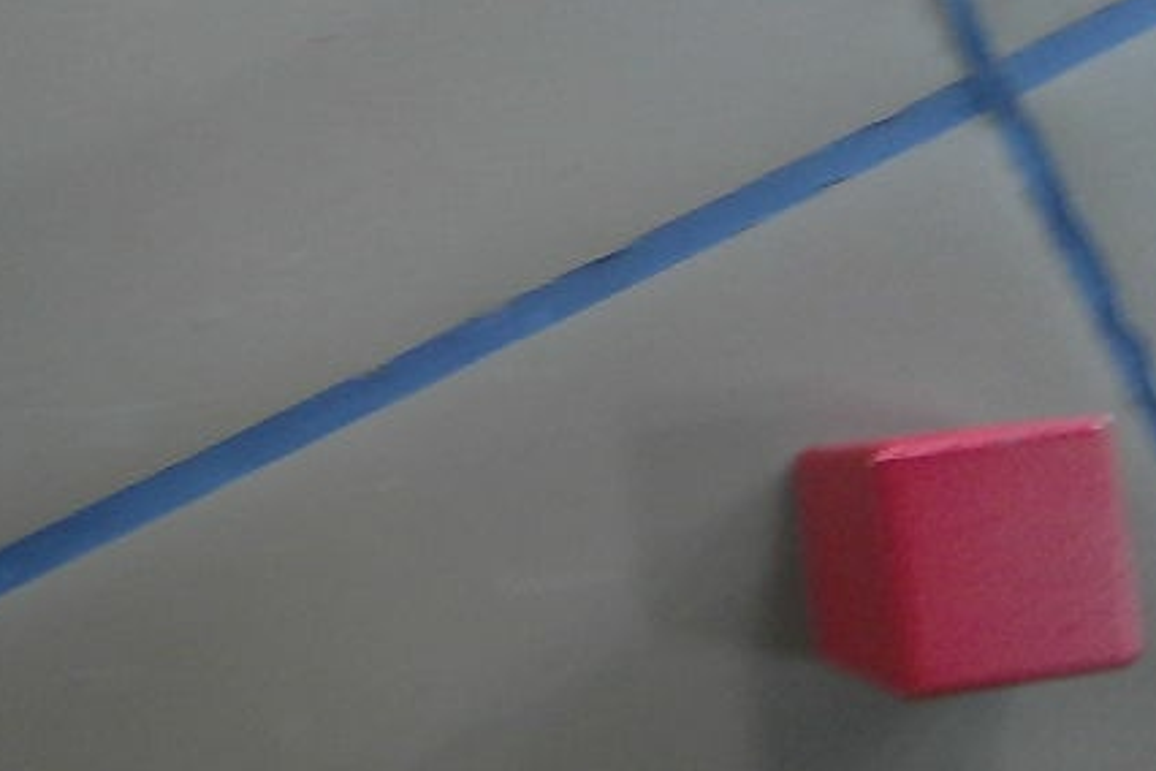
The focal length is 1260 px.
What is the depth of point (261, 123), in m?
0.298
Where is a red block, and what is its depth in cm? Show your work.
Position in the image: (967, 552)
Opposite edges: (808, 581), (1125, 536)
Span in the image = √((1125 − 808)² + (581 − 536)²) = 320 px
Actual span ≈ 6.6 cm
Depth = focal length × actual span / span in the image = 1260 × 6.6 / 320 = 26.0 cm
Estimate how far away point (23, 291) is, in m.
0.293
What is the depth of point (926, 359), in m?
0.300
